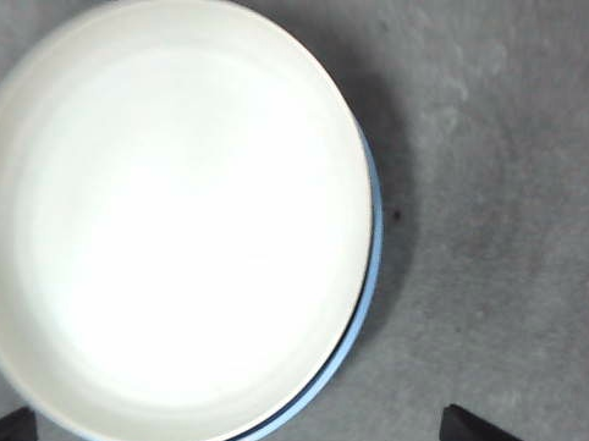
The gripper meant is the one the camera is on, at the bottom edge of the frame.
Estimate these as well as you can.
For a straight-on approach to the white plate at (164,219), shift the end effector four centimetres to the left and one centimetre up.
